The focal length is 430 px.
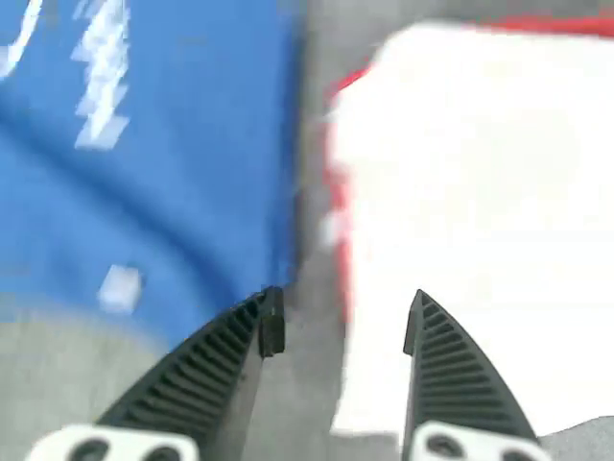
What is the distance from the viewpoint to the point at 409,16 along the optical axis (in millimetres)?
208

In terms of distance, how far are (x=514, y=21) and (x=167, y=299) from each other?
226 millimetres

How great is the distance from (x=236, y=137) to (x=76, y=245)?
0.101m

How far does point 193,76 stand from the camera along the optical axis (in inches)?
8.25

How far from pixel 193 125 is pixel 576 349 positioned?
0.208m

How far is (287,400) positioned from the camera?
0.821 ft

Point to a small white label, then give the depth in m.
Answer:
(120,288), 0.232 m

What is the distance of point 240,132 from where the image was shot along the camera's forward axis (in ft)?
0.711

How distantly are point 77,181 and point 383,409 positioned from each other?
7.25 inches

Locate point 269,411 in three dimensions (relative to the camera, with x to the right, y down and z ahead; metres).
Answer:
(-0.027, 0.104, 0.251)

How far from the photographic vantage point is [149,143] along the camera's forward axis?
0.709 feet

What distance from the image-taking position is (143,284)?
23.2 centimetres

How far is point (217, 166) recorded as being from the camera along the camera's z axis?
0.220 metres

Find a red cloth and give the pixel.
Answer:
[341, 202]

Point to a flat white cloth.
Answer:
[460,192]

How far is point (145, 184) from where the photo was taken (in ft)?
0.723

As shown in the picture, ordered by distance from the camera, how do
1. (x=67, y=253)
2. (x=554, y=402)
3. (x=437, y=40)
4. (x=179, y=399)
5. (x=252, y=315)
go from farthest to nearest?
1. (x=67, y=253)
2. (x=554, y=402)
3. (x=437, y=40)
4. (x=252, y=315)
5. (x=179, y=399)

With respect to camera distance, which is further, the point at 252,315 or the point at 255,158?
the point at 255,158

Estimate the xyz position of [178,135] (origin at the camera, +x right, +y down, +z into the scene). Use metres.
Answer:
(-0.068, -0.047, 0.216)
